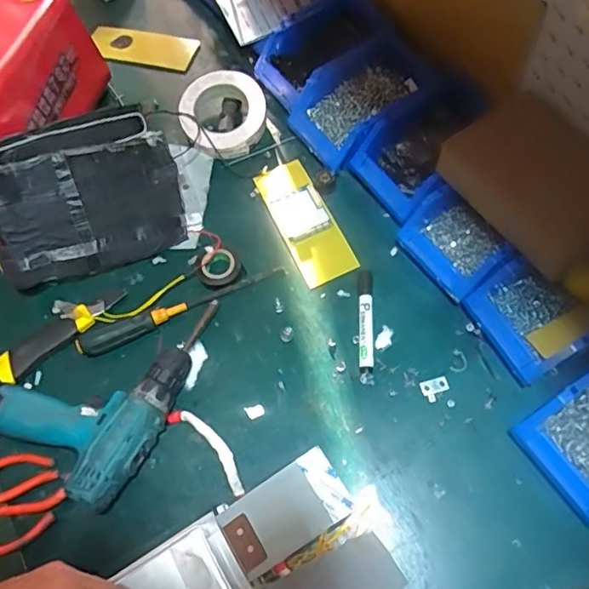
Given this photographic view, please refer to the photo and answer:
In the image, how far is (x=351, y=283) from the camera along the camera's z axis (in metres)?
0.67

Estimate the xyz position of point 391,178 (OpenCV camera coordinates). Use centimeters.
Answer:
(13.0, -15.5, 71.5)

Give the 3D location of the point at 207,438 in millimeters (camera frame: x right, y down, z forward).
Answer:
(-93, 153, 571)

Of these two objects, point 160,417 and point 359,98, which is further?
point 359,98

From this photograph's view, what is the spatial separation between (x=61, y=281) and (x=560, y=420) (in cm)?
60.2

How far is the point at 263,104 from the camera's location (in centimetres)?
78.2

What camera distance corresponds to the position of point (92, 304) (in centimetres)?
67.1

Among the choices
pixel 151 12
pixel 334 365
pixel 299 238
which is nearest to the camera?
pixel 334 365

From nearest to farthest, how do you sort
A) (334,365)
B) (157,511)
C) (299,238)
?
1. (157,511)
2. (334,365)
3. (299,238)

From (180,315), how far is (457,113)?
455mm

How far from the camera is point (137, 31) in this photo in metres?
0.91

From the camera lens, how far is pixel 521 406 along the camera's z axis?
1.940 ft

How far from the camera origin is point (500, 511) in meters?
0.55

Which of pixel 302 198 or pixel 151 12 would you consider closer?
pixel 302 198

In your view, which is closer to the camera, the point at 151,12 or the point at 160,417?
the point at 160,417

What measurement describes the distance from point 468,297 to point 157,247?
0.40 metres

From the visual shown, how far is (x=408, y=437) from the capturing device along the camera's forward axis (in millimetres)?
588

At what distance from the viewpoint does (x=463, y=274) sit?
2.081 ft

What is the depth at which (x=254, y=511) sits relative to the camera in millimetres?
499

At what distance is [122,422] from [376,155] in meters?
0.46

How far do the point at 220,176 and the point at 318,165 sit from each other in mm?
145

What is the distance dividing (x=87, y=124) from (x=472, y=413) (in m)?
0.58

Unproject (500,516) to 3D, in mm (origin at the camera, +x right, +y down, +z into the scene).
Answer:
(209, 226, 547)
